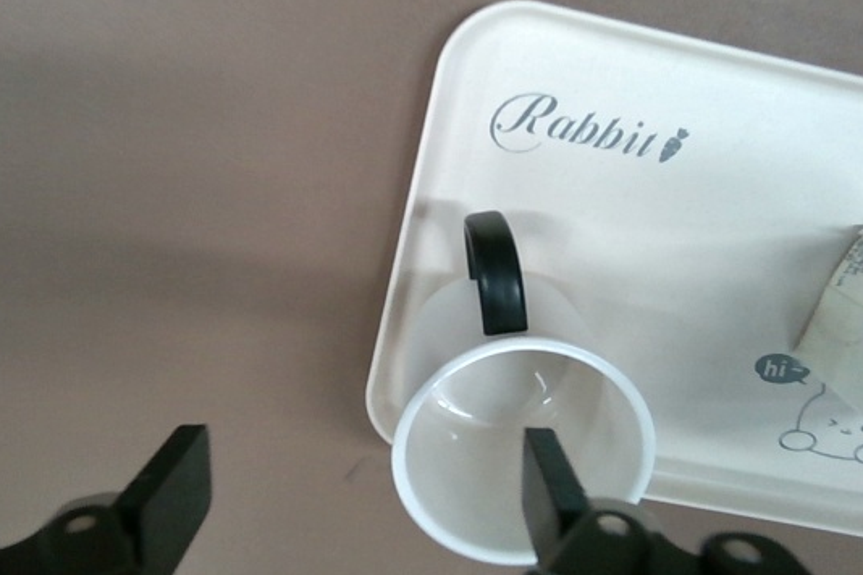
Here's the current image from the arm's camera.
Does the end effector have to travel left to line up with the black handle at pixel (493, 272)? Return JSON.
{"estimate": false}

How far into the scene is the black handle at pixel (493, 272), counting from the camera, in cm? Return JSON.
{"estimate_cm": 22.3}

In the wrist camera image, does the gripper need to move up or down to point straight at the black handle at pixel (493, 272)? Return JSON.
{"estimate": "up"}

